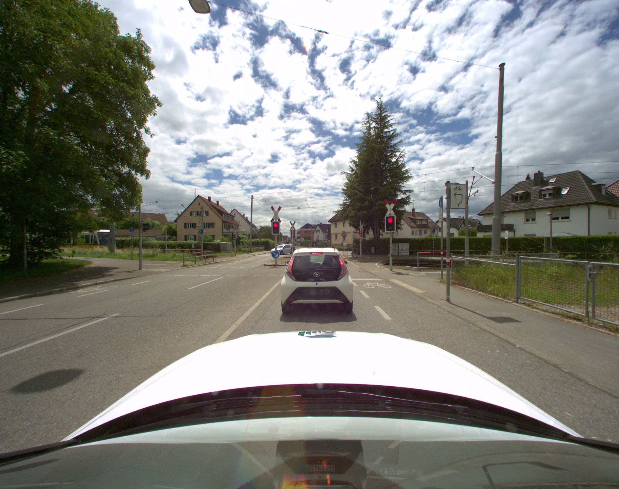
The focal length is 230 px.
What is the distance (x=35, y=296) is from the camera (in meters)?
7.50

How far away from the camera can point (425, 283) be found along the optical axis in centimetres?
871

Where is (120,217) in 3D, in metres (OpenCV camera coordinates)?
(-13.53, -1.75, 16.18)

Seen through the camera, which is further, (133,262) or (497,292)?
(133,262)

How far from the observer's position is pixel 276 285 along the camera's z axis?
341 inches

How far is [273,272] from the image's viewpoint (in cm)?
1286

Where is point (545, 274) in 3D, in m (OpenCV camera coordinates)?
(7.58, 1.01, 7.57)

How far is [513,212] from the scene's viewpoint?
32789 millimetres

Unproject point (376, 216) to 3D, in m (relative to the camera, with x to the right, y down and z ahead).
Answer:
(7.59, -3.21, 28.13)

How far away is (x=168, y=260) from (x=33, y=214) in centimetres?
1123

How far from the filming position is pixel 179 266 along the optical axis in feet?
55.5

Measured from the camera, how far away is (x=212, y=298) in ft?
22.3

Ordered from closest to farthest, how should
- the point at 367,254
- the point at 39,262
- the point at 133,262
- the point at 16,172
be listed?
1. the point at 16,172
2. the point at 39,262
3. the point at 133,262
4. the point at 367,254

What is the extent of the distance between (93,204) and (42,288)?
399 centimetres

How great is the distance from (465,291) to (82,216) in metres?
21.9

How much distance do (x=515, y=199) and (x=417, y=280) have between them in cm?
3539

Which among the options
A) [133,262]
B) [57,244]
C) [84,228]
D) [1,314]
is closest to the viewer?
[1,314]

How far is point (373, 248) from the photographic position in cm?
2754

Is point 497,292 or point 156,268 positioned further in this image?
point 156,268

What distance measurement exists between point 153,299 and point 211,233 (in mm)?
51370

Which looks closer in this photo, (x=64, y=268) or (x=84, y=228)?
(x=64, y=268)

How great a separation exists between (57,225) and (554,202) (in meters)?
47.8

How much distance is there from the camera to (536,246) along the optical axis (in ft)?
70.9
